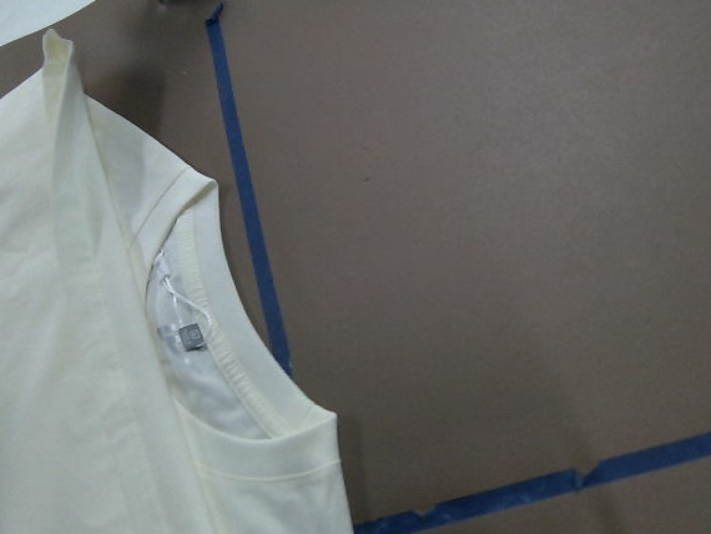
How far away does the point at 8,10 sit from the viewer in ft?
1.52

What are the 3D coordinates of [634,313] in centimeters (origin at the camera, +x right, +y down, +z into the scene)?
(13.7, 2.3, 28.1)

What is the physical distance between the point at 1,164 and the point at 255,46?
0.660ft

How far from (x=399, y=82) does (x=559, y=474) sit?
0.781 ft

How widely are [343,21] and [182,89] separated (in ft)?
0.39

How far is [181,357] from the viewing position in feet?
1.09

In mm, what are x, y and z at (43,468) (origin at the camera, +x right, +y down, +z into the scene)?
(-179, 115, 330)

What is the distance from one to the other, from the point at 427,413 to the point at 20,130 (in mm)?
353

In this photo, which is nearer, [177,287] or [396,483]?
[396,483]

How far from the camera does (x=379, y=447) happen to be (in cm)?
29.0

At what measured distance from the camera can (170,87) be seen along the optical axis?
39.9 centimetres

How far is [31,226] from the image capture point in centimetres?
38.9

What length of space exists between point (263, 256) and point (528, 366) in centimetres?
16.1

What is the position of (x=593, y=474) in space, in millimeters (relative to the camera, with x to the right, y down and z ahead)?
(109, 96, 262)

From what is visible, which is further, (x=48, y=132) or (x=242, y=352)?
(x=48, y=132)

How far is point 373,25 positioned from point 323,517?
0.29 m

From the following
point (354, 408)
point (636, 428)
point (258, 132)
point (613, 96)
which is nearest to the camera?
point (636, 428)

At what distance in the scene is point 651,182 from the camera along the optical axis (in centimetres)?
29.9

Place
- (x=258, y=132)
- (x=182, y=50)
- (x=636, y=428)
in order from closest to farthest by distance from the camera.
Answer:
(x=636, y=428) < (x=258, y=132) < (x=182, y=50)

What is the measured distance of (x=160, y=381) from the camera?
32.9cm

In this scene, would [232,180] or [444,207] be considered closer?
[444,207]

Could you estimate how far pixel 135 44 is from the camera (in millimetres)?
420

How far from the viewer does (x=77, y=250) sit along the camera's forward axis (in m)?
0.37
